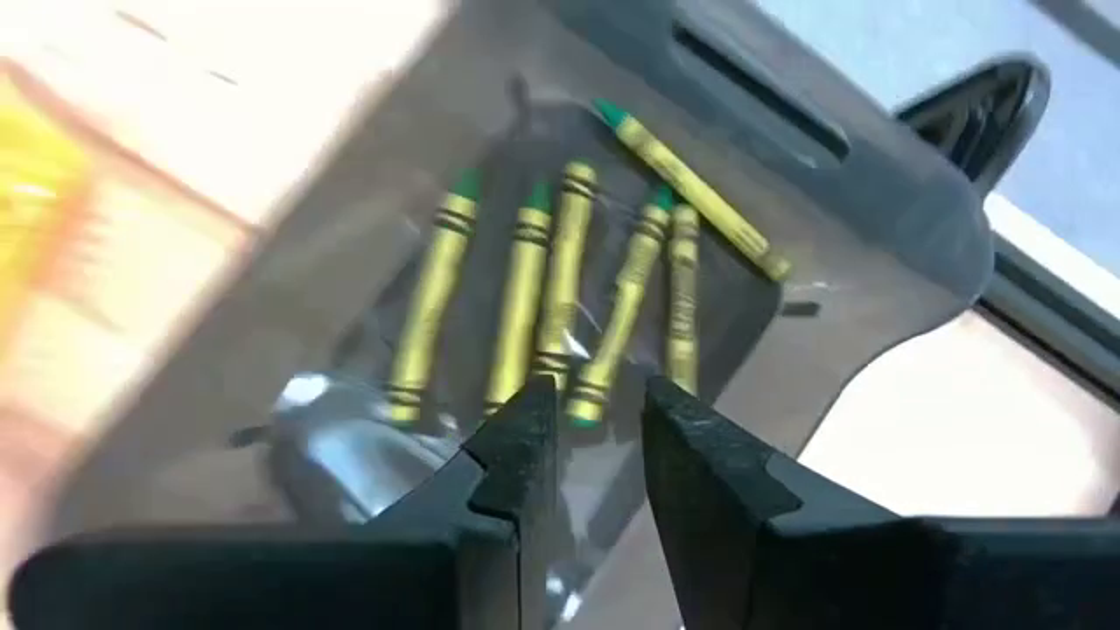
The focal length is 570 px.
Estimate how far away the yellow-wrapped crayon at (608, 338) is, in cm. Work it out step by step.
True size ≈ 9.1 cm
Opposite edges: (578, 426), (663, 185)
Apparent size = √((663 - 578)² + (426 - 185)²) = 256 px
Depth = focal length · true size / apparent size = 570 · 9.1 / 256 = 20.3 cm
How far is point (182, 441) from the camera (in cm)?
19.2
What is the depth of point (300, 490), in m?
0.19
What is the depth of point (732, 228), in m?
0.20
